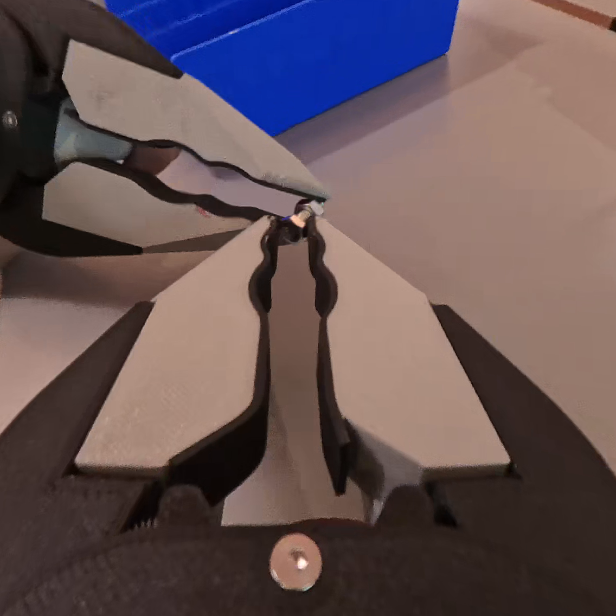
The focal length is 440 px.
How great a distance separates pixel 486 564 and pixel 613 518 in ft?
0.07

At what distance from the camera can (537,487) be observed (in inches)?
2.58

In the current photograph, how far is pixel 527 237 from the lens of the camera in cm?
27.8

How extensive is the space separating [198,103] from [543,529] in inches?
5.57

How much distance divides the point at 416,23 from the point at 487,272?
0.819 feet

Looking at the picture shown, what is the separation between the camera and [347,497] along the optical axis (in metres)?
0.21

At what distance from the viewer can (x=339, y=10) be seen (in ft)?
1.02

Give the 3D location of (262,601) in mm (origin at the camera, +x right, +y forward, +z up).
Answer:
(-5, 50, -31)

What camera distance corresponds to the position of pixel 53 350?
0.28 metres

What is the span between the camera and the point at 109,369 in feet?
0.26

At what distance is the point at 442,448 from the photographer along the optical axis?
0.228 ft

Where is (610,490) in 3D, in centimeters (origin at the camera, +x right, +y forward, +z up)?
(4.2, 6.6, -2.5)

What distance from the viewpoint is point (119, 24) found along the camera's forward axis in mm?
133

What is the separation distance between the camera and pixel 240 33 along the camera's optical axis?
0.28 meters

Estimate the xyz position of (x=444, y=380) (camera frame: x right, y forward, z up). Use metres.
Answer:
(0.024, 0.080, -0.012)
